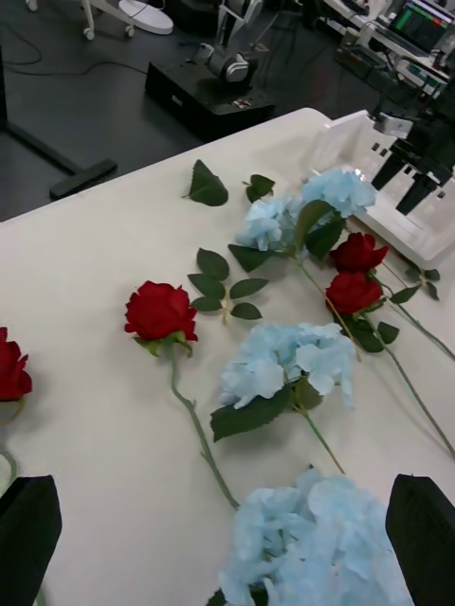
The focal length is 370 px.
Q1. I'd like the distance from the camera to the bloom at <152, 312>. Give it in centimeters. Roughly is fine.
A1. 41 centimeters

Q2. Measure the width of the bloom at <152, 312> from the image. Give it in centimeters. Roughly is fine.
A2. 8 centimeters

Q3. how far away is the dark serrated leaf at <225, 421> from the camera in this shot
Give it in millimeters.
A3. 376 millimeters

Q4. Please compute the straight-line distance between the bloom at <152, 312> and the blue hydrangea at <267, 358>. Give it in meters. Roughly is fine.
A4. 0.14 meters

